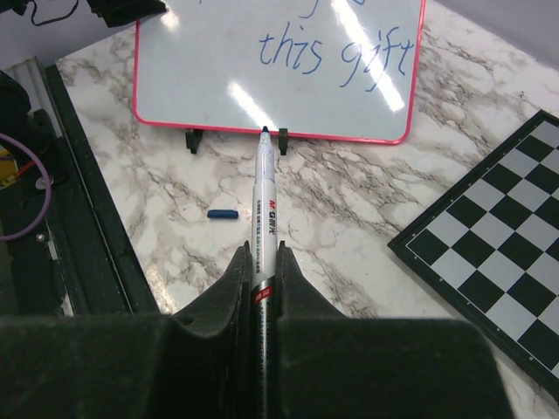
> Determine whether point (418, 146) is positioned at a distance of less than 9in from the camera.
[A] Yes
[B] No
B
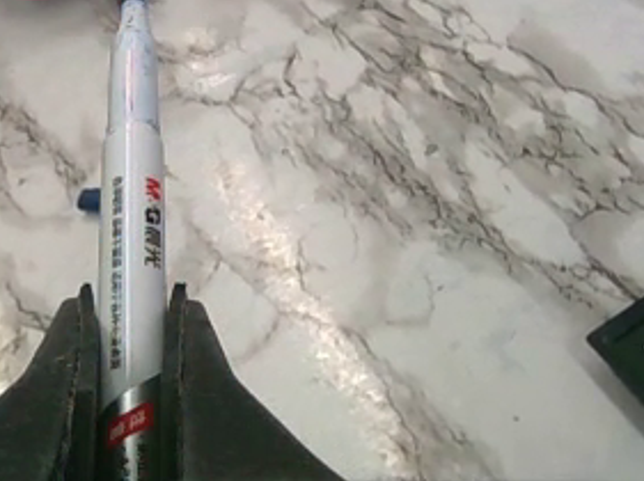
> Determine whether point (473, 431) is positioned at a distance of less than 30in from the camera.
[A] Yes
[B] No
A
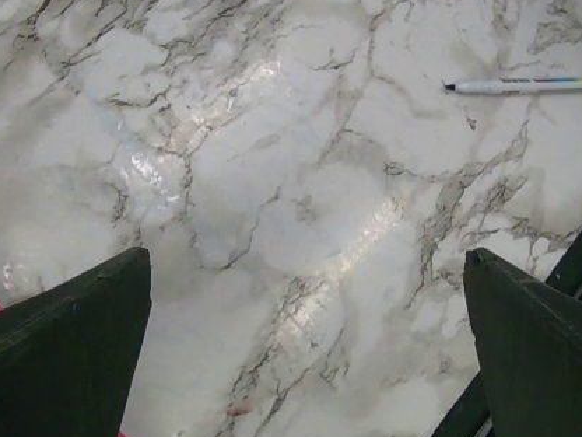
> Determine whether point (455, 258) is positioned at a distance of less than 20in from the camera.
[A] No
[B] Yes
B
